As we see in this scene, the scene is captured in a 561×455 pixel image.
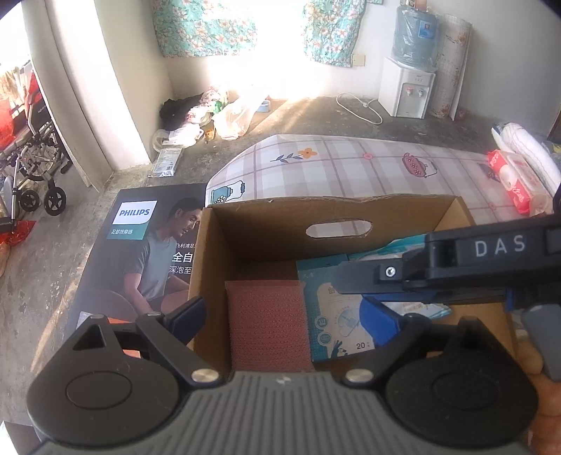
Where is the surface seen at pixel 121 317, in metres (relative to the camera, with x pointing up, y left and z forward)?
(-0.134, 0.270, 0.361)

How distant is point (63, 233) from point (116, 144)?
588mm

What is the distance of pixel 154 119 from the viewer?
1.318m

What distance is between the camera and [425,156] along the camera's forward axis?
0.477 metres

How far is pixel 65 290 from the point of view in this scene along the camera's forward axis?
844 mm

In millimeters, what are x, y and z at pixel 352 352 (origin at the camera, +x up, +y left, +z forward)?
(-124, -75, 254)

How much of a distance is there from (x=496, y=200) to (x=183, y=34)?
1.739 meters

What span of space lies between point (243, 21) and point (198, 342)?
1.678 metres

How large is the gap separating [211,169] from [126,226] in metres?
0.796

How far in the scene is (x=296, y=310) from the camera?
0.273 m

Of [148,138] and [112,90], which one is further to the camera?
[148,138]

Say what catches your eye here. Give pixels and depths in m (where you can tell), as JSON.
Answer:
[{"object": "white cotton swab bag", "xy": [403, 246]}, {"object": "red tissue pack", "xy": [515, 182]}, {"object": "wheelchair", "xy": [31, 168]}, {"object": "checked cloth", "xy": [350, 168], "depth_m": 0.462}, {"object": "open cardboard box", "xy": [315, 207], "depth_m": 0.271}, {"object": "blue plaster box", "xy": [325, 315], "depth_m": 0.281}]

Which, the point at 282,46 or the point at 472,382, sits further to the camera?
the point at 282,46

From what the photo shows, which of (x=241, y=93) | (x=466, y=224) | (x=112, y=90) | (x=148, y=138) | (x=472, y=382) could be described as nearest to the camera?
(x=472, y=382)

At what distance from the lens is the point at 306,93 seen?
5.208ft

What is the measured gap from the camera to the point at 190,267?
41.5cm

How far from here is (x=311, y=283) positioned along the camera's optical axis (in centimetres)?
30.3

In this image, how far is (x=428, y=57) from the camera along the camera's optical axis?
110.7 cm
